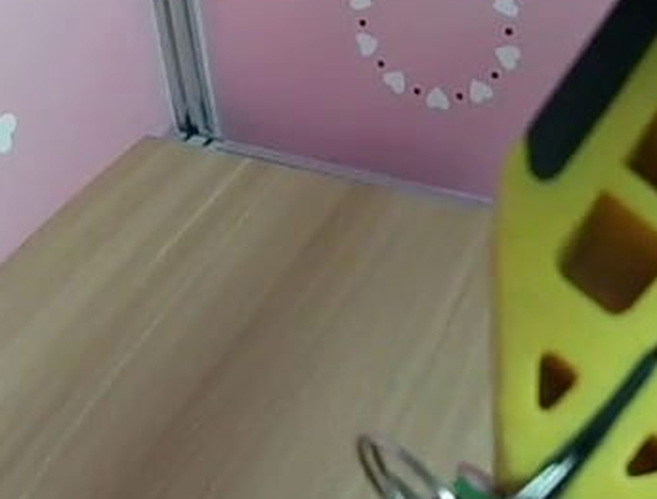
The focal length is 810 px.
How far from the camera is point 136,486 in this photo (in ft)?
1.656

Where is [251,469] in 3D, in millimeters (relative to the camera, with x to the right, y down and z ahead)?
(-53, 142, 506)

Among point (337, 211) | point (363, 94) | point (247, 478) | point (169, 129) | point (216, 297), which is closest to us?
point (247, 478)

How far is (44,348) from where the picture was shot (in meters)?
0.614

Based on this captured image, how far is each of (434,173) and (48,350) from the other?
0.417 meters

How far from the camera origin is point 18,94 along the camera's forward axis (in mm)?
695

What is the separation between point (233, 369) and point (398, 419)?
0.128 meters

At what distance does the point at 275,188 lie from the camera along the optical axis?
0.750 meters

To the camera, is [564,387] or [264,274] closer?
[564,387]

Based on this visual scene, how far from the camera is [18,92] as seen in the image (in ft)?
2.277

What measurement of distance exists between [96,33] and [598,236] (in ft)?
2.506

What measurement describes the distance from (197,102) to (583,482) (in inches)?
33.51

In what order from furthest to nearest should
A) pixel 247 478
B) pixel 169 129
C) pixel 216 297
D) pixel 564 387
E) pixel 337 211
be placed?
pixel 169 129
pixel 337 211
pixel 216 297
pixel 247 478
pixel 564 387

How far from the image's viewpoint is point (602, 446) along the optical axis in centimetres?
7.7

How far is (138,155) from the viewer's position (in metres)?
0.828

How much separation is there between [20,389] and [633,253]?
585 mm

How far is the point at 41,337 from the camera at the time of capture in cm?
62.6

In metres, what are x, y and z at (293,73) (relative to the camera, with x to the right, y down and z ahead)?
(-0.039, -0.180, 0.820)

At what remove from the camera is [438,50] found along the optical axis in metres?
0.719

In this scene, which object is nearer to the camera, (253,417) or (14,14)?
(253,417)

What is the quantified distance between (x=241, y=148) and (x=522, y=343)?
0.831 meters

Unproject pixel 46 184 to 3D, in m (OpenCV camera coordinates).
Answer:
(-0.282, -0.058, 0.754)

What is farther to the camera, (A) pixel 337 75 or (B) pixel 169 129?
(B) pixel 169 129
